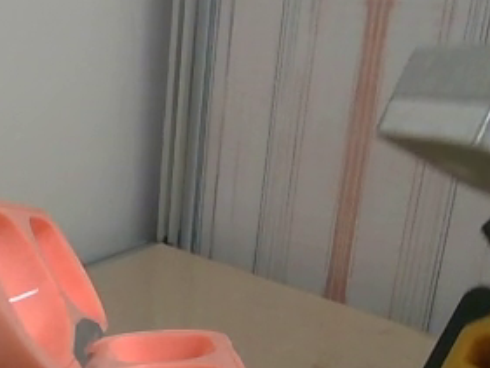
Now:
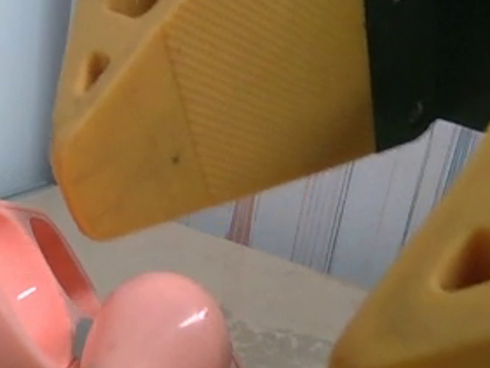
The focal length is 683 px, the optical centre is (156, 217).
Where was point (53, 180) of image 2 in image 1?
[153, 238]
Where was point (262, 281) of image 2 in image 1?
[358, 340]
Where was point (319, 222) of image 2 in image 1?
[417, 279]
